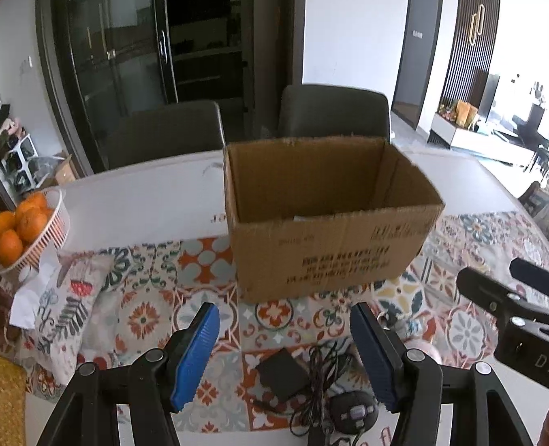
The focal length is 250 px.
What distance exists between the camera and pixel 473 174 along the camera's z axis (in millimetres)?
568

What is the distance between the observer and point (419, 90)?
2.862 meters

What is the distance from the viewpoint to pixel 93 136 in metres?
1.303

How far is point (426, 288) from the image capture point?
31.9 centimetres

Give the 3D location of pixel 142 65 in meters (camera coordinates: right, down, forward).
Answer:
(-0.774, -0.935, 1.094)

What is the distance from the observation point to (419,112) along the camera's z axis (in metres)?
2.435

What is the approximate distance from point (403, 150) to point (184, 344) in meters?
0.726

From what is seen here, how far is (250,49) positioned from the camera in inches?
49.75

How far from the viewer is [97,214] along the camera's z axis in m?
0.454

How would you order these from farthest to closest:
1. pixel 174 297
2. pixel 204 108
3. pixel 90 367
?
pixel 204 108 > pixel 174 297 > pixel 90 367

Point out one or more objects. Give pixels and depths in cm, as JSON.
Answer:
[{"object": "printed pouch", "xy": [73, 296], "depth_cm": 25.9}, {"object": "dark oval remote", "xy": [354, 414], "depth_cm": 18.8}, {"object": "black adapter", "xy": [283, 375], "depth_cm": 22.4}]

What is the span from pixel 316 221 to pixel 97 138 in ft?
5.956

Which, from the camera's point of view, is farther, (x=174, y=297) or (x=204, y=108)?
(x=204, y=108)

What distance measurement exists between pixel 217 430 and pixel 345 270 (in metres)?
0.243

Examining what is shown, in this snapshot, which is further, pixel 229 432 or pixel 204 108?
pixel 204 108

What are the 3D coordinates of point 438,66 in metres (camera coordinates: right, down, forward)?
(1.721, -1.749, 1.851)

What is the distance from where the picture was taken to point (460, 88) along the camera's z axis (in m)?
1.863

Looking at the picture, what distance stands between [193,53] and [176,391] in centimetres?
332.7
